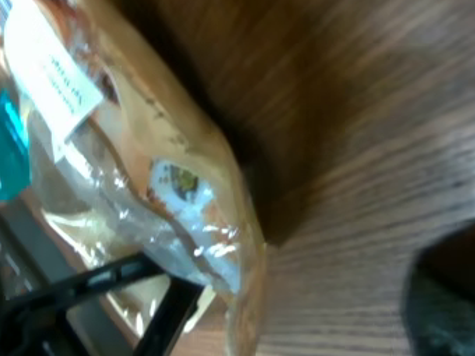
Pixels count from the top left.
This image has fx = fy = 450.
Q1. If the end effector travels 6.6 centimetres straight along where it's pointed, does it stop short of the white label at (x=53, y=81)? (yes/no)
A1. no

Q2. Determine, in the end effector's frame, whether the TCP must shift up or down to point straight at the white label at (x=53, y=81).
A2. up

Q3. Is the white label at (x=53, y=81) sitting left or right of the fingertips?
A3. left

